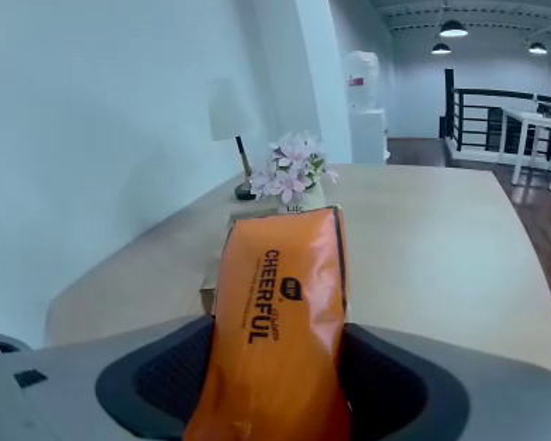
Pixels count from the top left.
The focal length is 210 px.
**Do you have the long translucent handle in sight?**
No.

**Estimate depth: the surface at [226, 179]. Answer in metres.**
0.944

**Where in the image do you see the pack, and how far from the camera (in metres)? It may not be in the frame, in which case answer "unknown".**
[271, 331], 0.095 meters

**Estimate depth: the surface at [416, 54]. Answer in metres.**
3.544

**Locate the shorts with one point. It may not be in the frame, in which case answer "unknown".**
unknown

